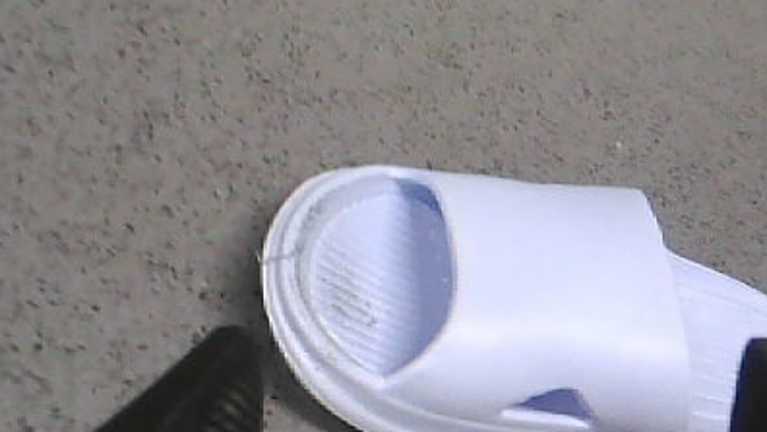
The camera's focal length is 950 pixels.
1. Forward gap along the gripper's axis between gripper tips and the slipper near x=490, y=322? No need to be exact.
Approx. 14 centimeters
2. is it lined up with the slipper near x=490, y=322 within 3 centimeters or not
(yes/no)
No
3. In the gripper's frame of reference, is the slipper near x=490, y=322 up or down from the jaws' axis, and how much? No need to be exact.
7 centimeters down
